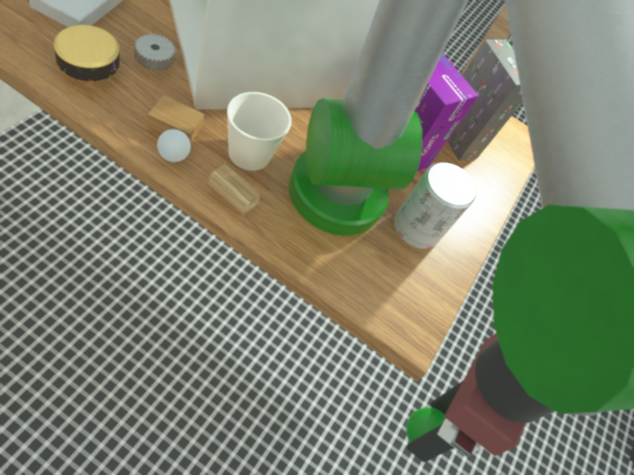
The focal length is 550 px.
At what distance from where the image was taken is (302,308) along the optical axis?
1.699 metres

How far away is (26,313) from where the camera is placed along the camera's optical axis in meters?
1.464

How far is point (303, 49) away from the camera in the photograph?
76.6 centimetres

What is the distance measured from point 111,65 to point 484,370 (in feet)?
2.138

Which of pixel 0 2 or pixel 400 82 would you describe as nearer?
pixel 400 82

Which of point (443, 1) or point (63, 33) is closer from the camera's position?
point (443, 1)

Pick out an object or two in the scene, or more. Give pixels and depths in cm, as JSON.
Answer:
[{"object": "ball", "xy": [173, 145], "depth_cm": 71.4}, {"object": "block", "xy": [234, 188], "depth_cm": 72.1}, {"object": "can", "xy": [86, 53], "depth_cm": 75.9}]

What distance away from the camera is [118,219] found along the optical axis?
1.685 metres

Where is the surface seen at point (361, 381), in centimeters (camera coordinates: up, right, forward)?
(-42.4, 13.2, 162.6)

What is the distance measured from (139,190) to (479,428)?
155.1 centimetres

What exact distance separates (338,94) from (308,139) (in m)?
0.177

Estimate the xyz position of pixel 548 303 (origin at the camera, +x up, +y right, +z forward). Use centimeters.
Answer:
(-3.5, 12.2, 29.1)

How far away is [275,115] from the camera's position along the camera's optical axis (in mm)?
764

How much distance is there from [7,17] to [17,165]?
1006mm

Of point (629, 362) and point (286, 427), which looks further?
point (286, 427)

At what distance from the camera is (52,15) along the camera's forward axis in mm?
815

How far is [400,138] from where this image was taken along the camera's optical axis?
0.664 m

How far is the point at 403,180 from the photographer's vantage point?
69.0 cm
